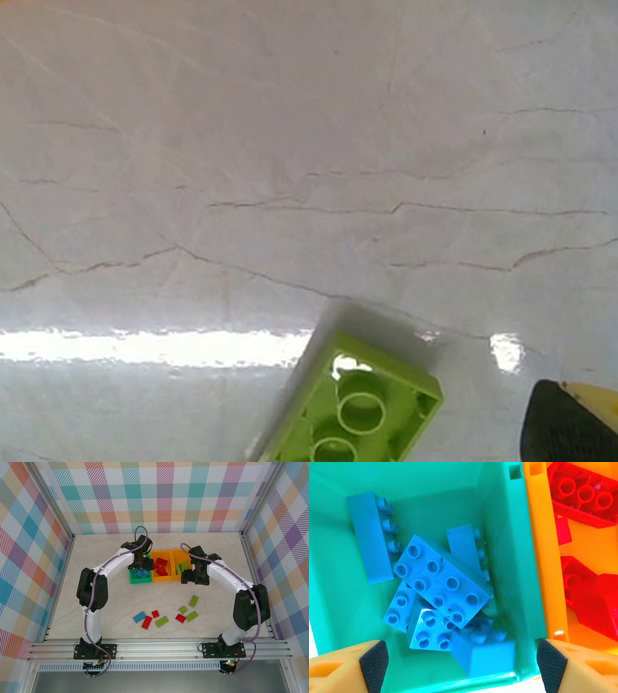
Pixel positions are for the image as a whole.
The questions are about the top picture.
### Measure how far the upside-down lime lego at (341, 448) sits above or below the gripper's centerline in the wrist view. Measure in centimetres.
Looks like 8.2cm down.

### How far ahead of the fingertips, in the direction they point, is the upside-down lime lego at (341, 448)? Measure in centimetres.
6.7cm along the approach axis.

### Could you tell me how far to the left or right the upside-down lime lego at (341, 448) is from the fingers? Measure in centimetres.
2.8cm to the right, approximately.

